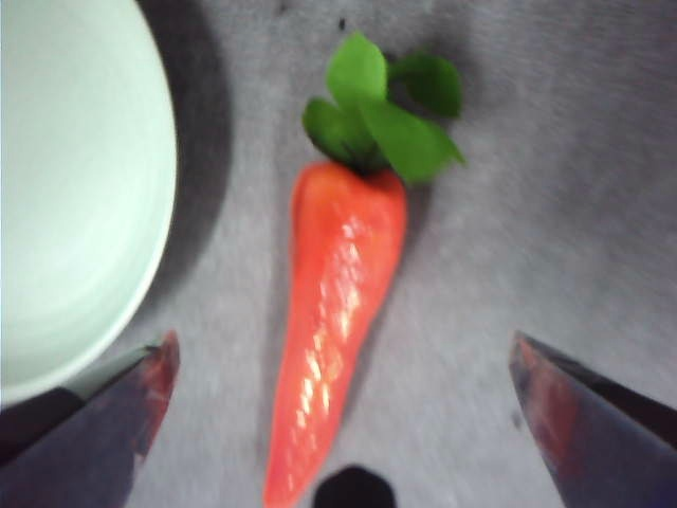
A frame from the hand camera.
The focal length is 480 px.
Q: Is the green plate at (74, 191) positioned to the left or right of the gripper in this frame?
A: left
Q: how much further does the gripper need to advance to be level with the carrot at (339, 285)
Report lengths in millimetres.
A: about 33 millimetres
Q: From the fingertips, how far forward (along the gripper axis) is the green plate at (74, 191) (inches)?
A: about 3.5 inches
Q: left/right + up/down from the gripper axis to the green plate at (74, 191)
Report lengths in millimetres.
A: left by 118 millimetres, up by 22 millimetres
